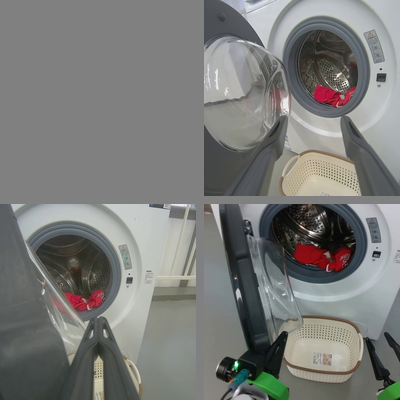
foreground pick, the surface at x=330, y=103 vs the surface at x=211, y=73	The surface at x=211, y=73.
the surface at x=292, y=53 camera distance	0.525 m.
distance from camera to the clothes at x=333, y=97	0.557 m.
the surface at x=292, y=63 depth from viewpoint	0.564 m.
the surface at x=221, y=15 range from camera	0.307 m.
